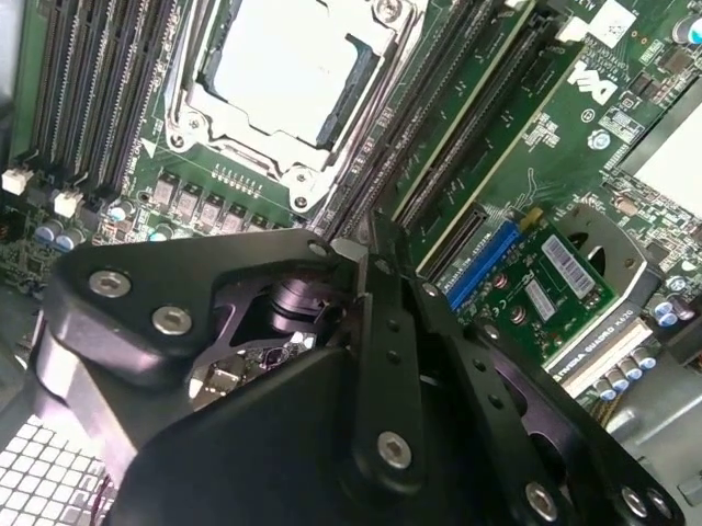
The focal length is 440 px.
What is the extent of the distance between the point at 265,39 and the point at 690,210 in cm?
18.4

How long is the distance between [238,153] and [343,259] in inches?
2.96

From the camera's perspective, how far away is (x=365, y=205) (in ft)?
0.620

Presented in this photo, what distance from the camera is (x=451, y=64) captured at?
6.22 inches

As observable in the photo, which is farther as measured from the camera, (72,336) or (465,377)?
(465,377)

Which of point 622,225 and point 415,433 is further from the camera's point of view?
point 622,225

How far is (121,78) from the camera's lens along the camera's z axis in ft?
0.536

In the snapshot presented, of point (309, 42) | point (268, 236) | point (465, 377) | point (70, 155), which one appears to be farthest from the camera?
point (70, 155)

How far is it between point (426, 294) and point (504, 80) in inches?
3.46

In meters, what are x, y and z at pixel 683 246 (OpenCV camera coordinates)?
(0.153, -0.006, 0.197)

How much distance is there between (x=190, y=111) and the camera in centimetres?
16.7

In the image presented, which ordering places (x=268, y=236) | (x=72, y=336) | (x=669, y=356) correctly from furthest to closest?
(x=669, y=356) → (x=268, y=236) → (x=72, y=336)

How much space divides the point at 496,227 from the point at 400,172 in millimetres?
52

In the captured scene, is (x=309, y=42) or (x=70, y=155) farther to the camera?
(x=70, y=155)

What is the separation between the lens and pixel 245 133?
0.557 ft

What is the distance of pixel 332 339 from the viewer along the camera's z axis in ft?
0.350

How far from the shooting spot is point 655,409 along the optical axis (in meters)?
0.224

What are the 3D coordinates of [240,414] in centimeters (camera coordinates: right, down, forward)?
(-1.7, 2.4, 6.7)

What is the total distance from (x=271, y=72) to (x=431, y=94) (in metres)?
0.060

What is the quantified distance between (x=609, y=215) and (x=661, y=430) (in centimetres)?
11.8

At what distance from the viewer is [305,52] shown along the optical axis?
0.500 feet

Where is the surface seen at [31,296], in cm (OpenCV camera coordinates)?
(-16.3, 1.9, 22.1)

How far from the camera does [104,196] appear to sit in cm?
18.2
